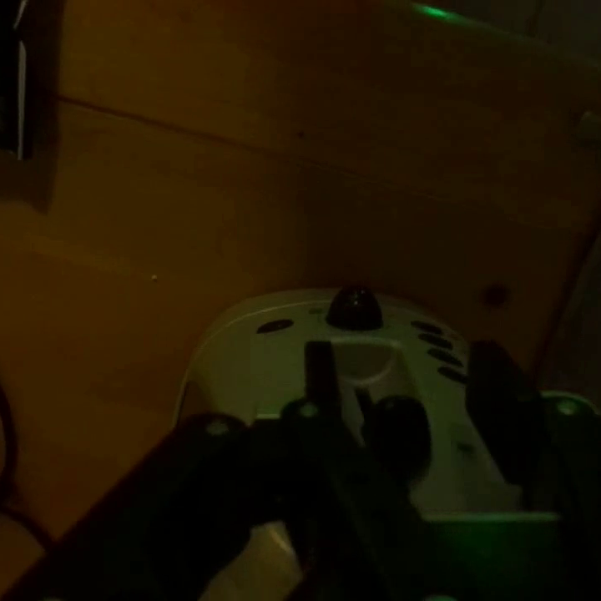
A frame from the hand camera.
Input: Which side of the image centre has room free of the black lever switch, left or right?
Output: left
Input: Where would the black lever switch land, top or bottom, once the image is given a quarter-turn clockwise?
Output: bottom
